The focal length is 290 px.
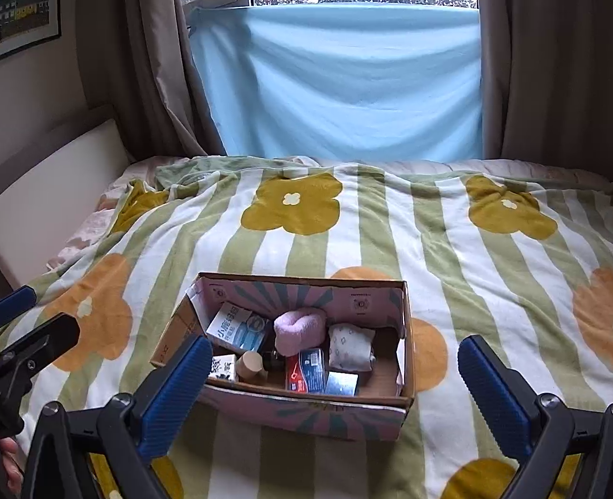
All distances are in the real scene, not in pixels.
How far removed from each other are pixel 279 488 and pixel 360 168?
0.754 meters

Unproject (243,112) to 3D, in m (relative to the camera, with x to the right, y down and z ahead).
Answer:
(-0.264, -0.552, 1.081)

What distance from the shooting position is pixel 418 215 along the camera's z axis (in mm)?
656

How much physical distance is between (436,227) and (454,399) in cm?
40.9

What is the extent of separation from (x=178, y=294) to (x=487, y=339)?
535 millimetres

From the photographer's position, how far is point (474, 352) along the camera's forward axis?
0.296 feet

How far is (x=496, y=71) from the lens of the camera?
2.118ft

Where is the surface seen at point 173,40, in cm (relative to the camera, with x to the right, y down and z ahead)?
(-48.4, -72.8, 75.5)

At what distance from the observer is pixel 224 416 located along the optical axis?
349mm

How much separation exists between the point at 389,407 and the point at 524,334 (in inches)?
10.95

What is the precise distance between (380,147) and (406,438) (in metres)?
1.018

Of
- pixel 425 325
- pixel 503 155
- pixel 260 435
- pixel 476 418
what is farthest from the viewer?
pixel 503 155

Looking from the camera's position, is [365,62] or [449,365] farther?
[365,62]

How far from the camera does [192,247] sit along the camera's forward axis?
59.4cm

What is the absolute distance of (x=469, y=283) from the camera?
47.3cm

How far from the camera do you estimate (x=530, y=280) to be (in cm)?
42.4

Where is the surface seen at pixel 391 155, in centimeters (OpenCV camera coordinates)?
(33.1, -37.4, 107.9)

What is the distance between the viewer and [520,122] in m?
0.709

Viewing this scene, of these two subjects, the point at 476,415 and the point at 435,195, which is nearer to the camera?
the point at 476,415

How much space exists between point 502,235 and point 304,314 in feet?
1.506

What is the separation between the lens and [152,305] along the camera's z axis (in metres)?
0.499

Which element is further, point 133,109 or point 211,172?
point 133,109

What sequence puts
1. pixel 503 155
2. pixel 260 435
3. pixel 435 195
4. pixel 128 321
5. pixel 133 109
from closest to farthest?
1. pixel 260 435
2. pixel 128 321
3. pixel 435 195
4. pixel 503 155
5. pixel 133 109
